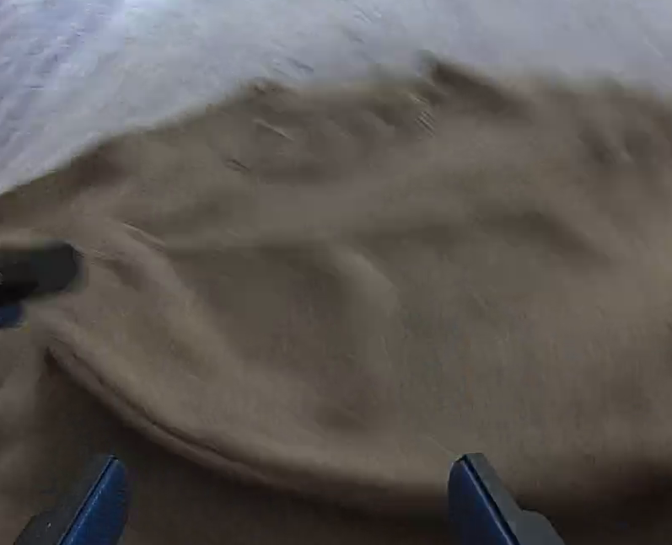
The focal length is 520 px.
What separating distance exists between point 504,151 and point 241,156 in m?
0.147

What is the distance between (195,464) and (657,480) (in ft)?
0.507

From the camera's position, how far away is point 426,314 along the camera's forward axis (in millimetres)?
186

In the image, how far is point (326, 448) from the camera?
6.59 inches

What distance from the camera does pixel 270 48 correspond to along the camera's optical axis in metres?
0.372

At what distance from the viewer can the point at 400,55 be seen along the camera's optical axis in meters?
0.301

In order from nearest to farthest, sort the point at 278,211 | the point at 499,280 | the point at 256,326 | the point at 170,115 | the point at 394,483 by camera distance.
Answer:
the point at 394,483 → the point at 499,280 → the point at 256,326 → the point at 278,211 → the point at 170,115

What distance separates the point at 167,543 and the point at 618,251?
7.56 inches

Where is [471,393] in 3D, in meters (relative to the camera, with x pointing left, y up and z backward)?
(-0.044, -0.038, -0.159)

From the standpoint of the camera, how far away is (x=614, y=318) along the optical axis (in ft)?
0.487

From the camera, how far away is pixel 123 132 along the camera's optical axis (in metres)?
0.358

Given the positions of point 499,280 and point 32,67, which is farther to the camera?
point 32,67

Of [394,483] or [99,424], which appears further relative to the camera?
[99,424]

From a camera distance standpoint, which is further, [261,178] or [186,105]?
[186,105]

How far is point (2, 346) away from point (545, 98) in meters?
0.335

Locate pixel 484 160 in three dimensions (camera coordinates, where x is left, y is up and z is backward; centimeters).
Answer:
(-6.5, 5.0, -21.9)

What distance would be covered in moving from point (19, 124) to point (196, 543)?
0.623m

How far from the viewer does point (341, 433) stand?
0.169 meters

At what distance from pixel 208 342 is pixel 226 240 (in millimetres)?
59

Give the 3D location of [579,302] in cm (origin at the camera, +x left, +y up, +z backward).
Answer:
(-8.1, -0.8, -16.0)

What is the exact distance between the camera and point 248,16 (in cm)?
43.9

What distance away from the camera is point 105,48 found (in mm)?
597

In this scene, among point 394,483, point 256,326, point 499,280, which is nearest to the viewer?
point 394,483
